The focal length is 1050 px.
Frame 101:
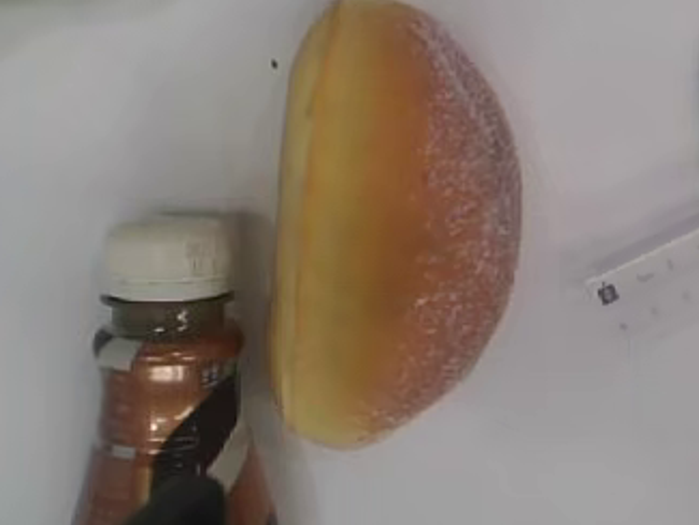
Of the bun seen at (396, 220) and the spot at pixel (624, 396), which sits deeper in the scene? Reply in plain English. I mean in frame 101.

Probably the spot at pixel (624, 396).

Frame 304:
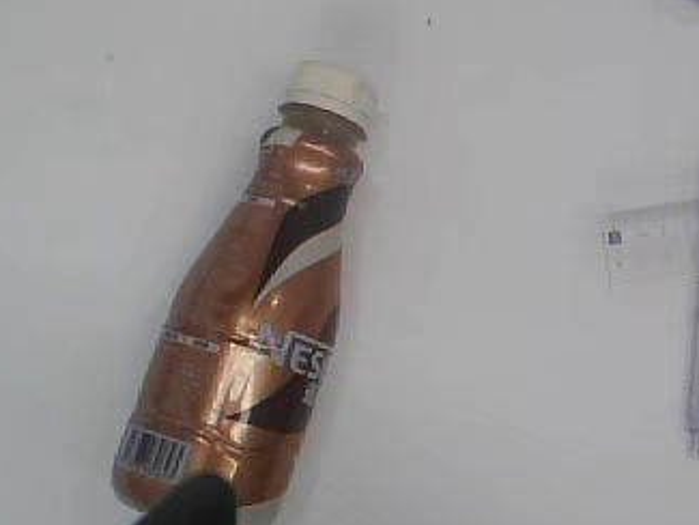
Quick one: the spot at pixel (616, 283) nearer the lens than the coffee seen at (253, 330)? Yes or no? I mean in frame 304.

no

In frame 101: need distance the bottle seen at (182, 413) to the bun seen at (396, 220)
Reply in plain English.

The distance is about 75 mm.

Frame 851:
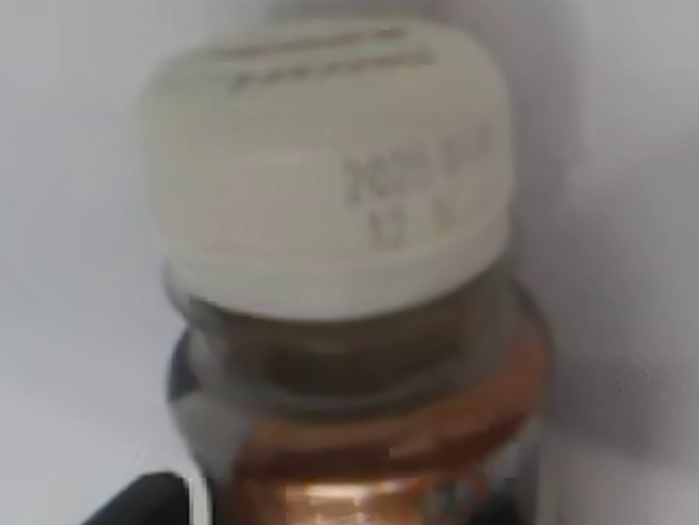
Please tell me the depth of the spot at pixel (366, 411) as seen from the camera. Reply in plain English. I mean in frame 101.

It's about 262 mm away.

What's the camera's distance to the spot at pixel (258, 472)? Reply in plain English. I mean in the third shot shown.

The depth is 99 mm.

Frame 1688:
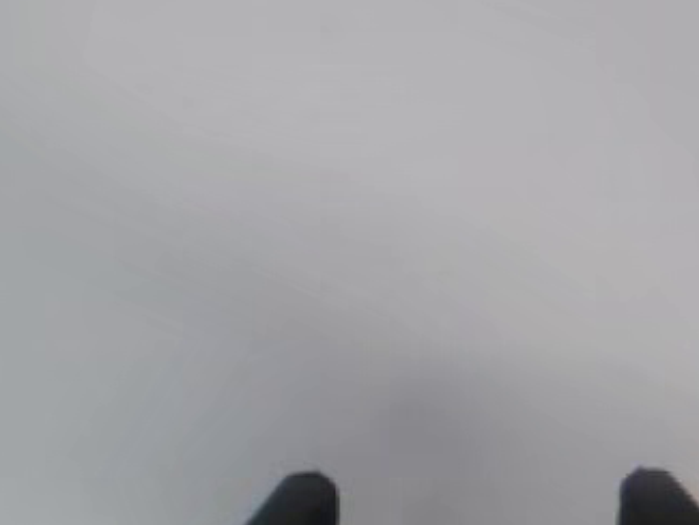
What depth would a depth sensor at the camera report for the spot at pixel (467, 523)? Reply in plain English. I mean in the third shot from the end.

I'd say 400 mm.

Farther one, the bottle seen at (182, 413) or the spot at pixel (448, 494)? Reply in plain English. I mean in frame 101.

Looks like the spot at pixel (448, 494).

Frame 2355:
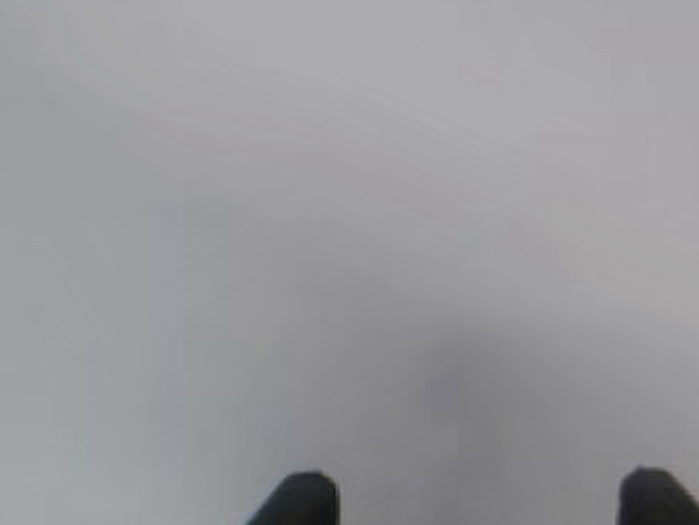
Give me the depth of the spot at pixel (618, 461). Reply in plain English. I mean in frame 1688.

It's 301 mm away.

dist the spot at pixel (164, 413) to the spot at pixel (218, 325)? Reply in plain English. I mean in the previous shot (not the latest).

Around 28 mm.

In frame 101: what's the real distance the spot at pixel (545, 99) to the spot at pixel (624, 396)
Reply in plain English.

It comes to 92 mm.

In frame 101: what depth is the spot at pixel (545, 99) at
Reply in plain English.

Approximately 296 mm.

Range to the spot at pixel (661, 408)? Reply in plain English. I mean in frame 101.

It's about 311 mm away.

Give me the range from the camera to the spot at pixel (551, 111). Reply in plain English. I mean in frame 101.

Close to 297 mm.

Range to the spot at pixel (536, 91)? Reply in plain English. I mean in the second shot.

Somewhere near 419 mm.

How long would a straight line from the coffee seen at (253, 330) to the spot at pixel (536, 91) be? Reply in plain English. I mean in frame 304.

The distance is about 156 mm.

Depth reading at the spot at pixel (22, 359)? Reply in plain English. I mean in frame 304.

Depth: 402 mm.

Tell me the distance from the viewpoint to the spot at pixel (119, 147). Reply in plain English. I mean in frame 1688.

It's roughly 280 mm from the lens.

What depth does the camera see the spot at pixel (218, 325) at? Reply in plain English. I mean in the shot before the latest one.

Approximately 289 mm.

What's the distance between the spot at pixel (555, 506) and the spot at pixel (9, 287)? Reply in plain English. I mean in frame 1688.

Straight line: 161 mm.

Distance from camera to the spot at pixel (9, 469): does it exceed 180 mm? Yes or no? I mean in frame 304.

yes

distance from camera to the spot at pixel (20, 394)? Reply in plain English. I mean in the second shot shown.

I'd say 401 mm.

